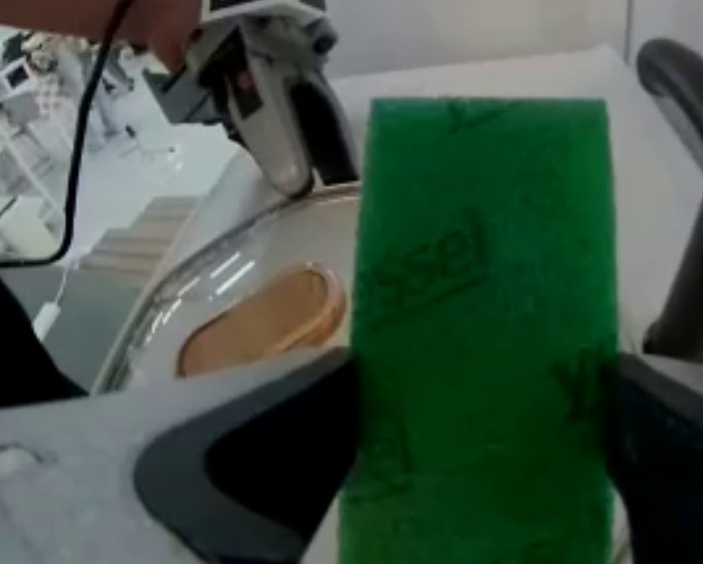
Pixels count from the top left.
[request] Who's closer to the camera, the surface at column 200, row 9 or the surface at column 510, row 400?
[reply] The surface at column 510, row 400
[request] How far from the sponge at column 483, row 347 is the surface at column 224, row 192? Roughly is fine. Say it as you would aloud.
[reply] Thirteen inches
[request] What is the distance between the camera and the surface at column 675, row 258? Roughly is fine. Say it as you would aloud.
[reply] Seven inches
